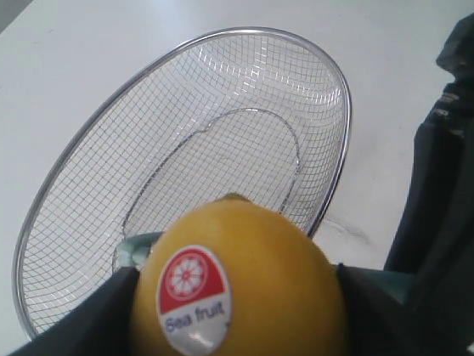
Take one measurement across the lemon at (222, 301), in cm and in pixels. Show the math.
True span ~ 5.0 cm
Endpoints: (134, 301), (342, 301)
Apparent span = 342 - 134 = 208 px
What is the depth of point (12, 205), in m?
0.419
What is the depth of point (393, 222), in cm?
32.7
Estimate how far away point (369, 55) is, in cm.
40.9
